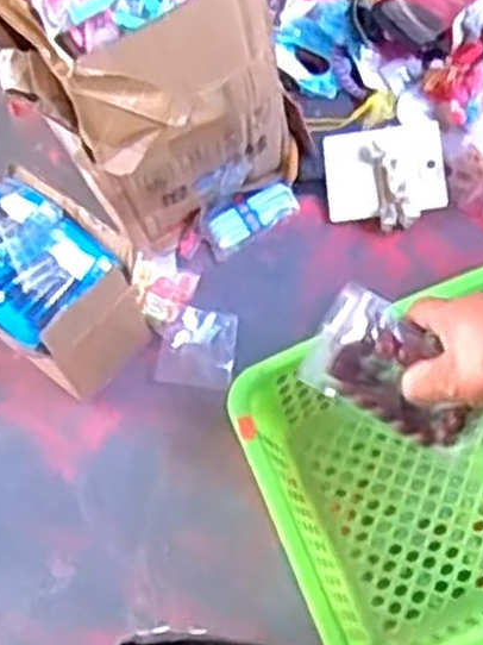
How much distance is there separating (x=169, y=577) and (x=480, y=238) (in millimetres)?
378

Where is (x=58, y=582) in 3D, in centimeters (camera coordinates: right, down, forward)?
(-13.2, 18.9, 69.2)

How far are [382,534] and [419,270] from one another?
0.23 m

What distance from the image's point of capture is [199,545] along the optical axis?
0.70 metres

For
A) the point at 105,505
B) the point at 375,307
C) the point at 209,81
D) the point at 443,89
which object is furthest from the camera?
the point at 443,89

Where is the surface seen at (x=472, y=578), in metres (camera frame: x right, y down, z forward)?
(0.164, 0.182, 0.658)

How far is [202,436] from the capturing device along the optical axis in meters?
0.73

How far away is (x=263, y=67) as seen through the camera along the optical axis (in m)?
0.66

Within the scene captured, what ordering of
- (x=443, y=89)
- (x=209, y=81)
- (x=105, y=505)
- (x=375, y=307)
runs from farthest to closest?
(x=443, y=89)
(x=105, y=505)
(x=209, y=81)
(x=375, y=307)

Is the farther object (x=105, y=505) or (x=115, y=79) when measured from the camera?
(x=105, y=505)

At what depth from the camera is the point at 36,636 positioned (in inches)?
26.80

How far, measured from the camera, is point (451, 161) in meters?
0.80

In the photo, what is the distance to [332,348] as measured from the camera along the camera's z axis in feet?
1.94

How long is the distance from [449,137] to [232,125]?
0.23 meters

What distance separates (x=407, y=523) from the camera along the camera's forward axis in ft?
2.24

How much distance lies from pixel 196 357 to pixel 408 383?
244mm

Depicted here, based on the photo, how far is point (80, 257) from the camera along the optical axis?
2.244 ft

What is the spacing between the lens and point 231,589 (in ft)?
2.29

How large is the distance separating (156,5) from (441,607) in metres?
0.45

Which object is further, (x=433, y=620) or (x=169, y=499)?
(x=169, y=499)

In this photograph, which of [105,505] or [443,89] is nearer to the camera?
[105,505]

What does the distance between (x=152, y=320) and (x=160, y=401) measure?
0.213ft

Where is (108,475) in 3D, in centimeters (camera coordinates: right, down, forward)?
(-10.0, 11.6, 71.7)
